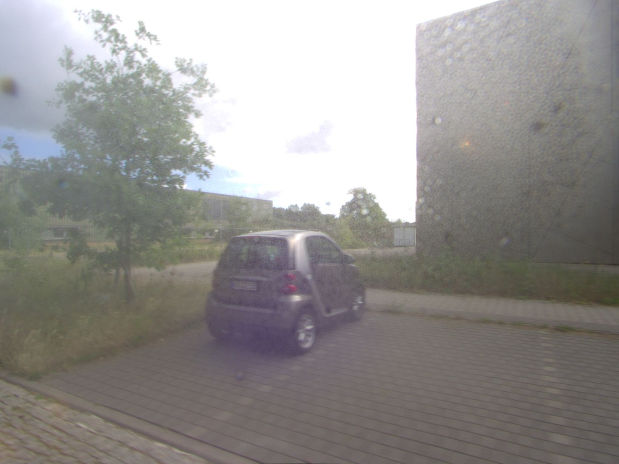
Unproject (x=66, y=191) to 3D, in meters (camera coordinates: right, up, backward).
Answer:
(-4.03, 0.64, -6.16)

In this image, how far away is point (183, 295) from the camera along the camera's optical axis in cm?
845

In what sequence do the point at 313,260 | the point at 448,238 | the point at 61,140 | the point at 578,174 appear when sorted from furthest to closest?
the point at 448,238
the point at 578,174
the point at 61,140
the point at 313,260

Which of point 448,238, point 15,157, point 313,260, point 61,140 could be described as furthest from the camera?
point 448,238

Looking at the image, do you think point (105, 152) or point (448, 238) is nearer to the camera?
point (105, 152)

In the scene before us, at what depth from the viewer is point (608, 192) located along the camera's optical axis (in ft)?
44.7

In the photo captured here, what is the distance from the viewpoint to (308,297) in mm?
4970

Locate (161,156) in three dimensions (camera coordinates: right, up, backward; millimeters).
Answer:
(-2907, 1429, -7380)

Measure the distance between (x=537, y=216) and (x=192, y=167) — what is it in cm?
1307

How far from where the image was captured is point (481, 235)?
15543 mm

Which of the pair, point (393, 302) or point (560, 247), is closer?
point (393, 302)

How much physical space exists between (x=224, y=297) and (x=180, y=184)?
367cm

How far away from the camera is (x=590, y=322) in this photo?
20.2ft

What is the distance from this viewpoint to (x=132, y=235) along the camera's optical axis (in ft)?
24.1

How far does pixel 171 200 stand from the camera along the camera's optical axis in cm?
696

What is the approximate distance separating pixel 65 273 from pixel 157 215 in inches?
208

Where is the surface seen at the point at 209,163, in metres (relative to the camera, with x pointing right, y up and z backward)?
(-2.00, 1.31, -7.52)

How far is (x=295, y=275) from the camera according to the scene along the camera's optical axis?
15.9 ft

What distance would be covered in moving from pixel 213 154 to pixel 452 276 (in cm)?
610

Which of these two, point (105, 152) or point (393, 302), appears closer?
point (105, 152)

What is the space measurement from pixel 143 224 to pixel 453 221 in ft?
41.4

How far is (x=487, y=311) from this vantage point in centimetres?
702

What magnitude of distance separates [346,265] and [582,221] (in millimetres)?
12059
